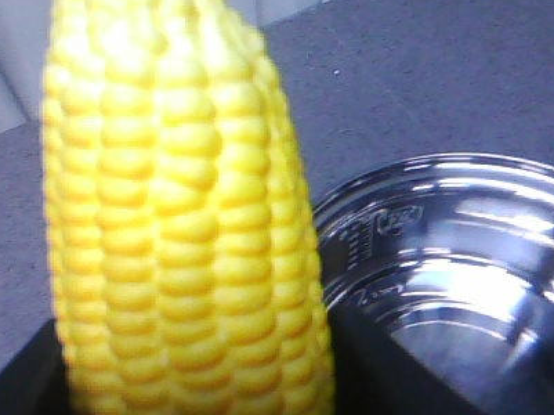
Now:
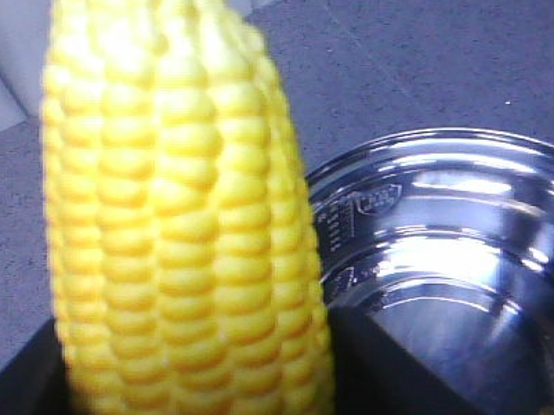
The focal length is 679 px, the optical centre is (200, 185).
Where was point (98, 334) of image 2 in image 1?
moved
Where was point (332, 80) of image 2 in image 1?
[339, 102]
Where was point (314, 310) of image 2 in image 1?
on the gripper
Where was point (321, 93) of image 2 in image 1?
[328, 114]
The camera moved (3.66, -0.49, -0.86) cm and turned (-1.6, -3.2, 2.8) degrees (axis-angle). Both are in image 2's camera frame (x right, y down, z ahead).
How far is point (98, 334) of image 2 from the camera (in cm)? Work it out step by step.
Match in image 1: it moved, so can't triangulate
Depth by eye ≈ 9.4 cm
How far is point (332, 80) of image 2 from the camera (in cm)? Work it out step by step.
Match in image 1: (339, 102)
Lens distortion: small
With the camera's turn undone = (339, 102) rotated by (1.6, 3.2, -2.8) degrees = (375, 74)
Shift in x = 375 − 332 = 43 px
Pixels from centre = 375 − 200 = 175 px
Depth = (focal length × move right − pixels from centre × move ahead) ÷ shift = (679 × 3.66 − 175 × (-0.86)) ÷ 43 = (2485.14 − (-150.5)) ÷ 43 = 2635.64 ÷ 43 = 61.3 cm
